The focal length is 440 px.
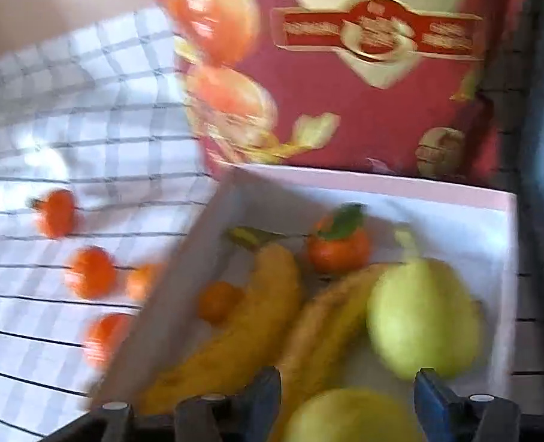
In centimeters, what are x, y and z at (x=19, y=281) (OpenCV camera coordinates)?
(-25.3, 5.1, 38.8)

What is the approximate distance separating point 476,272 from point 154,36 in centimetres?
35.3

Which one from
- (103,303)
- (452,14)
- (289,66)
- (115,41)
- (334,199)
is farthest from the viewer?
(115,41)

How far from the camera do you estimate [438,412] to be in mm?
90

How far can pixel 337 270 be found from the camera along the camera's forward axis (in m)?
0.280

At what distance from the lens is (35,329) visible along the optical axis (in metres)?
0.336

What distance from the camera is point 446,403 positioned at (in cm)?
8.9

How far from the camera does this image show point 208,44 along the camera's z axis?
289mm

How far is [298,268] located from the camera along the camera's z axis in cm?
28.7

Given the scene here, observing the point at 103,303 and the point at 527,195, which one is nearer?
the point at 527,195

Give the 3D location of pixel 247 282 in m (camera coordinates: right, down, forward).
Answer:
(-0.016, 0.040, 0.291)

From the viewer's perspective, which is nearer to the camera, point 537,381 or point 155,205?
point 537,381

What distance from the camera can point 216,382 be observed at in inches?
9.16

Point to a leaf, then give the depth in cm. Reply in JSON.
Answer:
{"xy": [348, 221], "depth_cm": 28.0}

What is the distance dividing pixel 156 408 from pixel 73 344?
13.4 cm

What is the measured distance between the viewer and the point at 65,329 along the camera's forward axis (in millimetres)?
329

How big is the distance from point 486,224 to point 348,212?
90 mm

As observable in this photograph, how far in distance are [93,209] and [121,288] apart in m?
0.131
